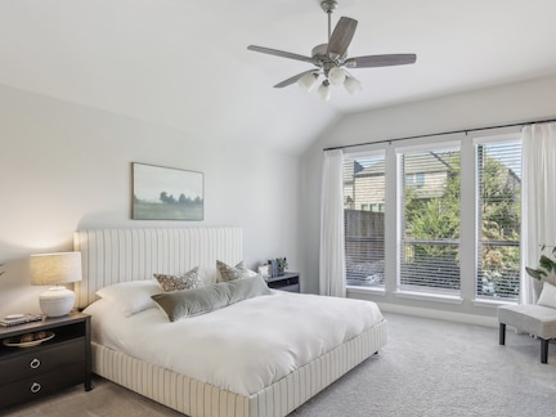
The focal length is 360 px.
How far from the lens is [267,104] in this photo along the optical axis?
192 inches

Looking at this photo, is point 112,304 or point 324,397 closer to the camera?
point 324,397

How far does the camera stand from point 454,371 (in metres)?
3.16

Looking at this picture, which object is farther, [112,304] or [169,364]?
[112,304]

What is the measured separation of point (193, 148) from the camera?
185 inches

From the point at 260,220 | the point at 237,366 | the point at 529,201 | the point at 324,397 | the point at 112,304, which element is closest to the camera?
the point at 237,366

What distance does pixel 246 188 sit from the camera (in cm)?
538

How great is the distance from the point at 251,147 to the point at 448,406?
411 cm

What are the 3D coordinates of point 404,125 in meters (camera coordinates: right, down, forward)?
(1.88, -1.21, 5.24)

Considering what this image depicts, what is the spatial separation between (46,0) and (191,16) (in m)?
1.00

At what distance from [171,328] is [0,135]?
2125 millimetres

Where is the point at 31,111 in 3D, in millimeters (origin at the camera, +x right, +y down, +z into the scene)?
(-2111, -831, 3393)

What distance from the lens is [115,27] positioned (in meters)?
3.24

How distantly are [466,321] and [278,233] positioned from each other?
3031 millimetres

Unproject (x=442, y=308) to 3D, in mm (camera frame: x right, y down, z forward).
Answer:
(2311, 1400, 4840)

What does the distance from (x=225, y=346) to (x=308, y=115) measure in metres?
3.90

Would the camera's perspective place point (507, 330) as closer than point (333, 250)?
Yes

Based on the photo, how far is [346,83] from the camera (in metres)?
2.81

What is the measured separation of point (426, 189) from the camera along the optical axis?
16.9 feet

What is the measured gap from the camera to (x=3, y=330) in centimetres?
277

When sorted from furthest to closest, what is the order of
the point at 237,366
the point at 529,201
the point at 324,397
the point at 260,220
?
the point at 260,220 → the point at 529,201 → the point at 324,397 → the point at 237,366

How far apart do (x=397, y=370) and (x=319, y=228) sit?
10.6ft

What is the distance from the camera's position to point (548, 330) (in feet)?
10.6
